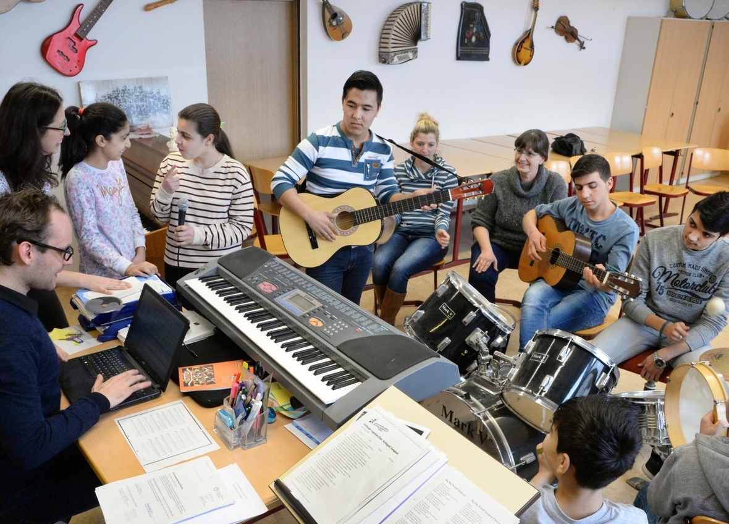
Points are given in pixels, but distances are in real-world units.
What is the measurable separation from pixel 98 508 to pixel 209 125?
1.54 meters

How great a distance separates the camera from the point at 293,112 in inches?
199

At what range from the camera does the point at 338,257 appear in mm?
2707

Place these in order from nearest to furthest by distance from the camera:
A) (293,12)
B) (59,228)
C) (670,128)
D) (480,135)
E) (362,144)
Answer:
(59,228), (362,144), (293,12), (480,135), (670,128)

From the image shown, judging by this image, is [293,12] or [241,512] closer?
[241,512]

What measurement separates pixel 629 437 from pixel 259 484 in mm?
907

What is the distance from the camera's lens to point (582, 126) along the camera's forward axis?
733 cm

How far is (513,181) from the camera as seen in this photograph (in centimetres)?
334

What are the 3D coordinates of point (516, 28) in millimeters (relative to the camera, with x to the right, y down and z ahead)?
(1613, -2471, 6070)

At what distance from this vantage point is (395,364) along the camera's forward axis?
148 centimetres

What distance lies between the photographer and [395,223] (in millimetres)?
3305

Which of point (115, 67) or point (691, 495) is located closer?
point (691, 495)

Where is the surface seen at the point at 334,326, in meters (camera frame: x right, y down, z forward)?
(-0.09, 0.19, 1.68)

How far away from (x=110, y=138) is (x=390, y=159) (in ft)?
4.04

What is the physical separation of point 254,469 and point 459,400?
0.94 metres

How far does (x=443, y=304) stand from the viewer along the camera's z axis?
2416 millimetres

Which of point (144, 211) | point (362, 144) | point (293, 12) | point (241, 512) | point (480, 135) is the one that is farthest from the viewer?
point (480, 135)

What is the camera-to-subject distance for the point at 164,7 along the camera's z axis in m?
3.98

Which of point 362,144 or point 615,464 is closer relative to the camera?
point 615,464

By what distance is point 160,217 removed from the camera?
2502 millimetres

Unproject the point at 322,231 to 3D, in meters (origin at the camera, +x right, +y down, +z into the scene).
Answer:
(-0.19, -0.14, 2.62)

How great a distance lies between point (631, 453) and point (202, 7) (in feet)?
13.4

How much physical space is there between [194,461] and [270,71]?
159 inches
